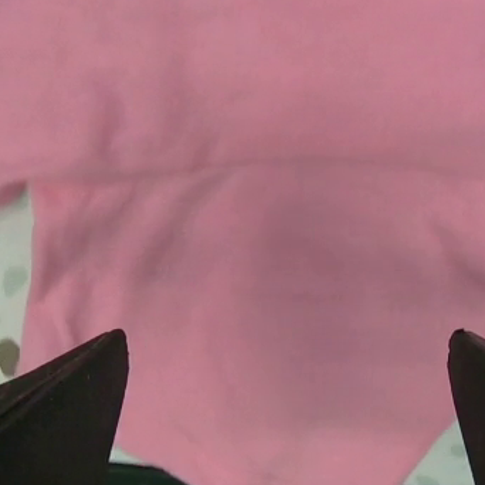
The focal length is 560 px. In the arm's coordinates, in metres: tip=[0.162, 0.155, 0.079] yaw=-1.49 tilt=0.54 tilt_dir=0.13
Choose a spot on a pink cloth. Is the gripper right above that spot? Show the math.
Pink cloth: at (307, 153)
Spot straight below the gripper: (294, 264)
Offset right in the picture ≈ 0.005 m
Offset up in the picture ≈ 0.043 m
Picture right, in the arm's axes = (cos(yaw), sin(yaw)) = (cos(-1.49), sin(-1.49)) = (0.081, -0.997)
Picture up, in the arm's axes = (-sin(yaw), cos(yaw)) = (0.997, 0.081)
Move = offset right · picture right + offset up · picture up = 0.005 · (0.081, -0.997) + 0.043 · (0.997, 0.081) = (0.043, -0.002) m
Goal = tip + move = (0.162, 0.155) + (0.043, -0.002) = (0.205, 0.153) m
Length of the move = √(0.043² + (-0.002)²) = 0.043 m
Lined up (within 0.02 m)? 0.043 ≥ 0.02, so no
